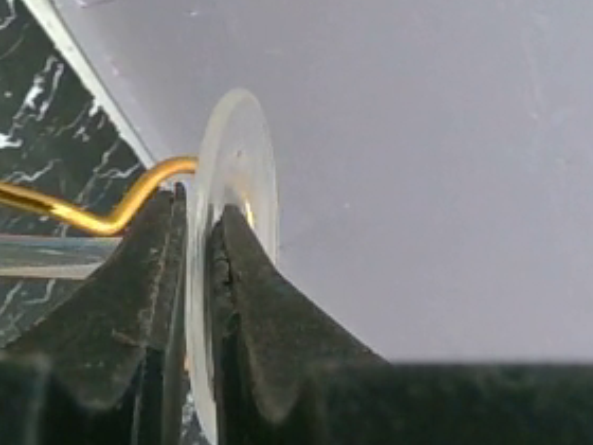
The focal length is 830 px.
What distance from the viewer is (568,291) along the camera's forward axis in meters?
0.63

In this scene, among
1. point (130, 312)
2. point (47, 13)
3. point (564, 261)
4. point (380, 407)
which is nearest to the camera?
point (380, 407)

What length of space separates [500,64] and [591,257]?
0.18 meters

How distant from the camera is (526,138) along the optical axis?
51.7cm

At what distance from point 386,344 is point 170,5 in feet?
1.34

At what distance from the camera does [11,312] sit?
52.7cm

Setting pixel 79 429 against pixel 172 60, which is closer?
pixel 79 429

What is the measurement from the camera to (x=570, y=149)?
1.676ft

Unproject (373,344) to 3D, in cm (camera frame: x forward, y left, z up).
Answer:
(80.7, -7.0, -11.1)

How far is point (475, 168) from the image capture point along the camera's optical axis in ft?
1.81

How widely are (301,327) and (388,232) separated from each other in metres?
0.56

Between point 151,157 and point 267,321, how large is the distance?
552mm

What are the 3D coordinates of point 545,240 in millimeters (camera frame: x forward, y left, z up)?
(589, -168, -10)

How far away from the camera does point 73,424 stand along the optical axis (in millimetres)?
41

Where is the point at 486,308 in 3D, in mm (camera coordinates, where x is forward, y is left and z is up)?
(685, -147, -65)

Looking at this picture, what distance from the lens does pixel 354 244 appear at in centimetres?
67.6

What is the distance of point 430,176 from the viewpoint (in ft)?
1.89

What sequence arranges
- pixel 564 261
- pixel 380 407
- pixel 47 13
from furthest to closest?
pixel 564 261 > pixel 47 13 > pixel 380 407

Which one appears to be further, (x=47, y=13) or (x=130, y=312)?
(x=47, y=13)

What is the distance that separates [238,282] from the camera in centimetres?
10.4

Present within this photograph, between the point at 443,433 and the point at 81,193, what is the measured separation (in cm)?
55.9

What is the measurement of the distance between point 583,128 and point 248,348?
0.45 m
